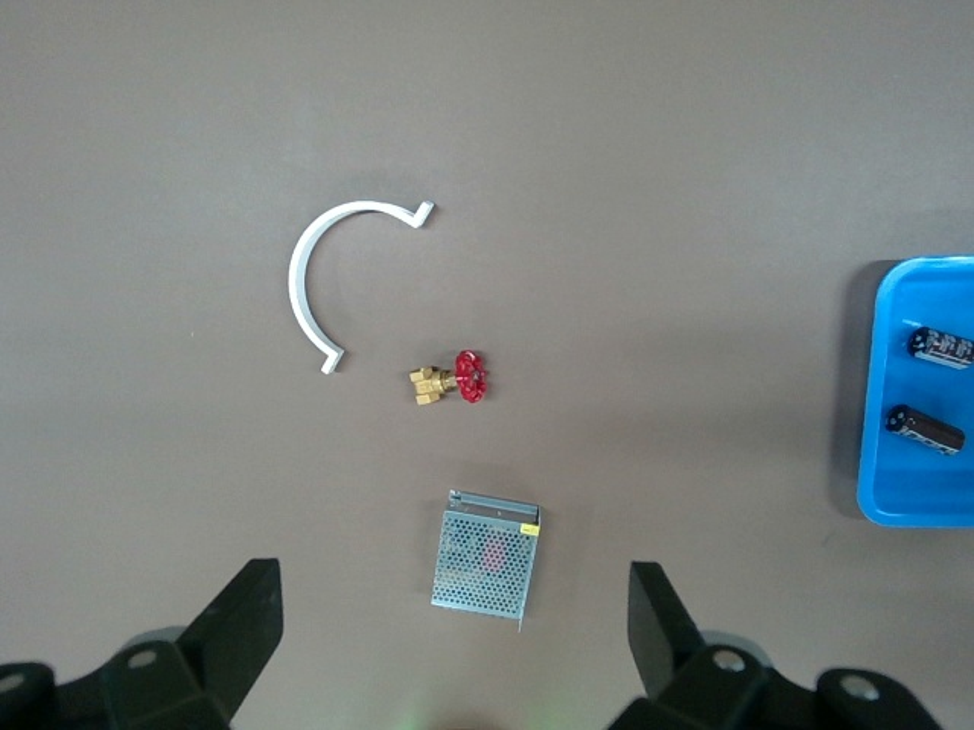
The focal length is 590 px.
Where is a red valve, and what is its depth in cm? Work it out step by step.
Pixel: (472, 376)
Edges: (471, 352), (471, 402)
Apparent span = 402 − 352 = 50 px
Real span ≈ 4.9 cm
Distance from the camera = focal length × real span / apparent span = 590 × 4.9 / 50 = 57.8 cm
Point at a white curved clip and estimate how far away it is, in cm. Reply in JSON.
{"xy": [312, 234], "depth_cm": 57.7}
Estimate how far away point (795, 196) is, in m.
0.558
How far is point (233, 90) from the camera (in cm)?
57.2
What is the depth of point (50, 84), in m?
0.582
